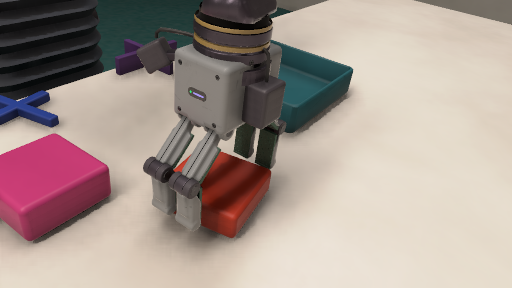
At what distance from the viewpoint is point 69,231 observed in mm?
370

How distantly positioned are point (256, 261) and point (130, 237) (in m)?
0.12

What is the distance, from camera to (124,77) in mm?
645

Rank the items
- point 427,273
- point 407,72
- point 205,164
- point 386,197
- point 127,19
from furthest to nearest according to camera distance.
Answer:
point 127,19 > point 407,72 > point 386,197 > point 427,273 > point 205,164

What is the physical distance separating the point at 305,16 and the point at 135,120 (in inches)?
26.61

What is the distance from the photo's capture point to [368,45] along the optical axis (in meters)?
0.93

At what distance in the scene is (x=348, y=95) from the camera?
27.08 inches

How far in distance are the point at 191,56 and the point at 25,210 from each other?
0.619 ft

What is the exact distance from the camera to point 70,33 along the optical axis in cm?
83.1

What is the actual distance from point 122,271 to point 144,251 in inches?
1.05

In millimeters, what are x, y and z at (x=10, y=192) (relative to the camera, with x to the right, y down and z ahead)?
(-211, 42, 347)

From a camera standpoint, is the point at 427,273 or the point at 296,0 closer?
the point at 427,273

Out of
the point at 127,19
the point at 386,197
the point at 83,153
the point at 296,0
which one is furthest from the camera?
the point at 296,0

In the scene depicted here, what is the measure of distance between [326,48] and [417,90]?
225 millimetres

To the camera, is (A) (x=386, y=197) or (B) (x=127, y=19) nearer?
(A) (x=386, y=197)

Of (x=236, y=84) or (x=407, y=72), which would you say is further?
(x=407, y=72)

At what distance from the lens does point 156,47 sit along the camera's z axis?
0.35 metres

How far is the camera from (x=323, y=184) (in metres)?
0.47

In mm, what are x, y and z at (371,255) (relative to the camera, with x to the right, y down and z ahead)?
(111, 108, 389)

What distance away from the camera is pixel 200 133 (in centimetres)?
53.4

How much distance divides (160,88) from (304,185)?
293 millimetres

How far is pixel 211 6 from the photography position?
0.29 metres

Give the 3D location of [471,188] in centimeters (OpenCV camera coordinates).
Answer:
(26.8, 5.5, 50.2)
